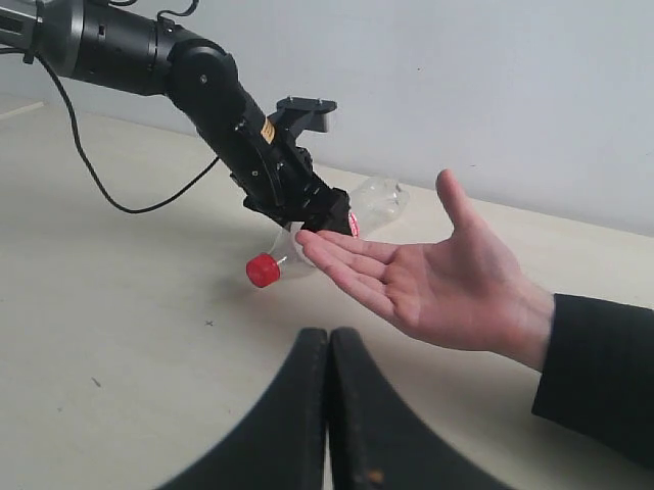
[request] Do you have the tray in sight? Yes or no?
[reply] No
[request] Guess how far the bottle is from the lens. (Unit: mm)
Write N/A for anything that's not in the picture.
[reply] About 659 mm
